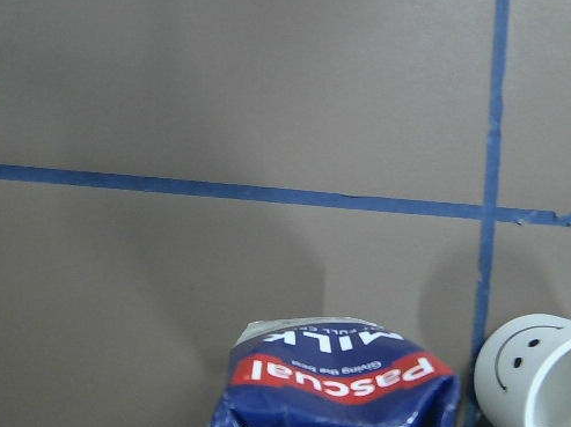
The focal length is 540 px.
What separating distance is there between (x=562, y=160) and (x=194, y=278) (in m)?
0.269

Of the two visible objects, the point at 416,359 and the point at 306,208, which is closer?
the point at 416,359

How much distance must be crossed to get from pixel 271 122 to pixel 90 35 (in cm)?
13.3

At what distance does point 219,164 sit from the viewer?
36.7cm

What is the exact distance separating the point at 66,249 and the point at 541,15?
14.36 inches

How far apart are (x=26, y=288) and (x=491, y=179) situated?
32.4 centimetres

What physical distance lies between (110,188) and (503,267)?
274 mm

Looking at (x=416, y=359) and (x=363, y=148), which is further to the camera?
(x=363, y=148)

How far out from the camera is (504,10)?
0.378 metres

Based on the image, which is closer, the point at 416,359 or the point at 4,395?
the point at 416,359

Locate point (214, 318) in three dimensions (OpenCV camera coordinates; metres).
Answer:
(-0.048, 0.071, 0.363)

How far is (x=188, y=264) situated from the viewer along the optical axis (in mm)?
364

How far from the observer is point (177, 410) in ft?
1.181

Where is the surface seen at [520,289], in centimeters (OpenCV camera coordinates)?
(16.4, 5.3, 37.0)

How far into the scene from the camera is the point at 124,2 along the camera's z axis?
0.370 m

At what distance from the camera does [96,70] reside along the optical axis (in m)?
0.367

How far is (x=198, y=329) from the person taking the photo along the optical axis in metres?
0.363

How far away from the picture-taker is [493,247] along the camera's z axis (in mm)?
371

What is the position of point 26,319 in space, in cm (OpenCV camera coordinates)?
(-17.1, 7.0, 35.9)

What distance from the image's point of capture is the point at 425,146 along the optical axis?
37.2cm

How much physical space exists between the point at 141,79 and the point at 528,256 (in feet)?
0.958
